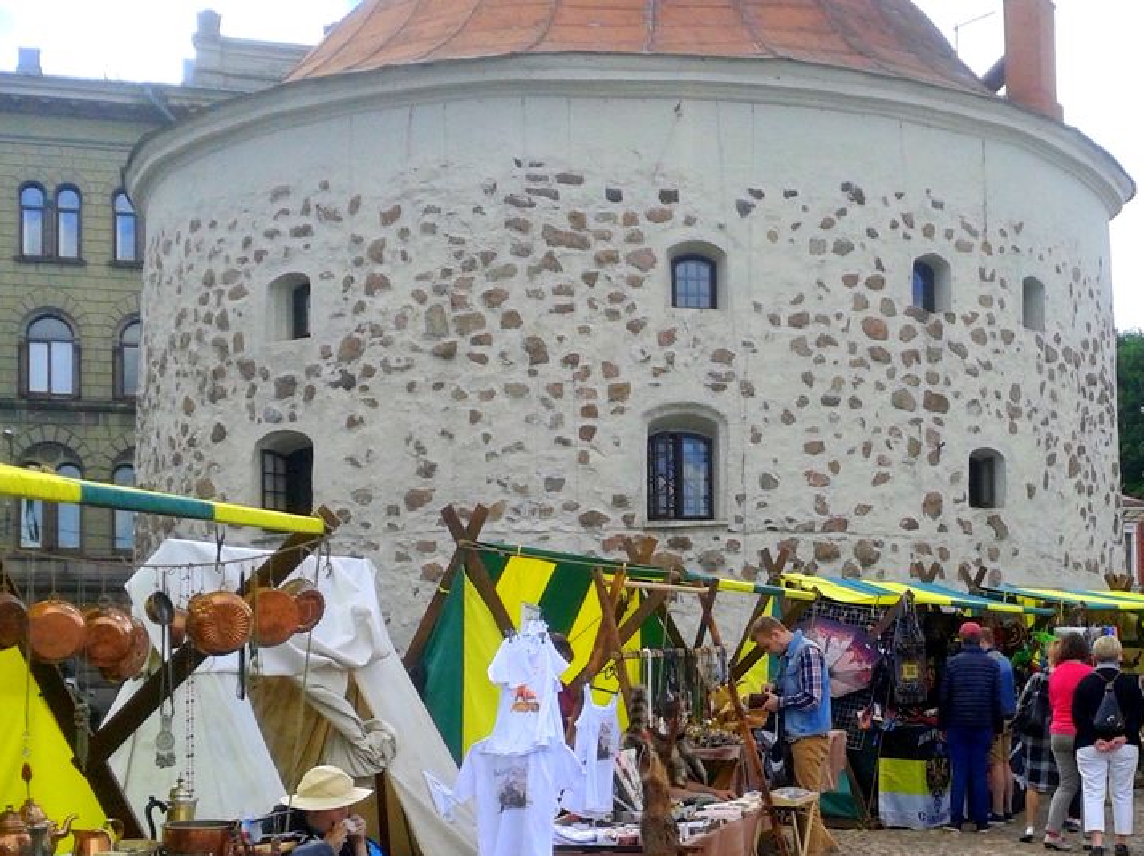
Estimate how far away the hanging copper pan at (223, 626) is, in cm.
582.0
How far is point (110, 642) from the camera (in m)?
6.055
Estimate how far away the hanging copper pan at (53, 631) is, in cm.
570.3
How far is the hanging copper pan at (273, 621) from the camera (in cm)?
641.0
